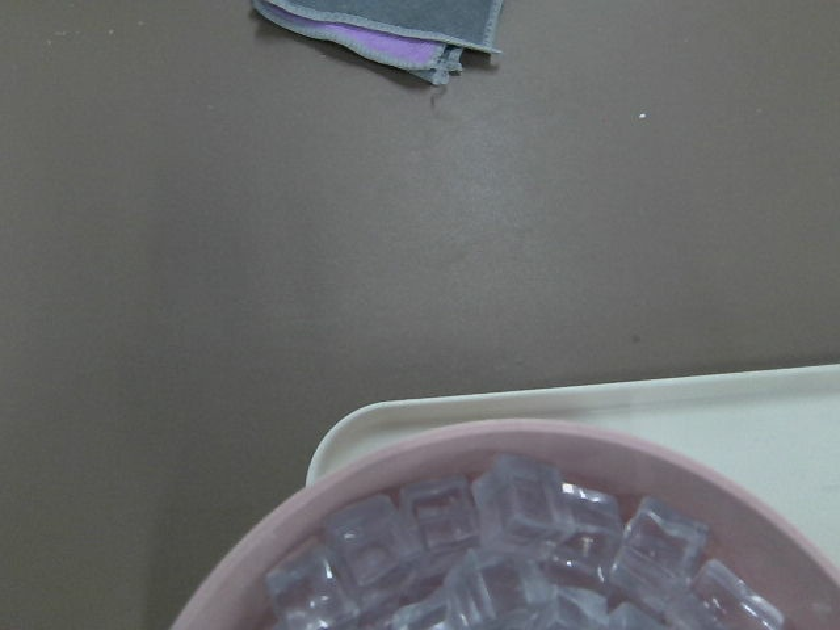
1. Along its longest axis, how long is the ice at x=658, y=558?
A) 0.7 inches
B) 4.0 inches
C) 2.2 inches
D) 1.2 inches
D
2. What distance separates the ice at x=658, y=558 from the camera?
A) 2.8 inches
B) 4.5 inches
C) 11.3 inches
D) 7.1 inches
D
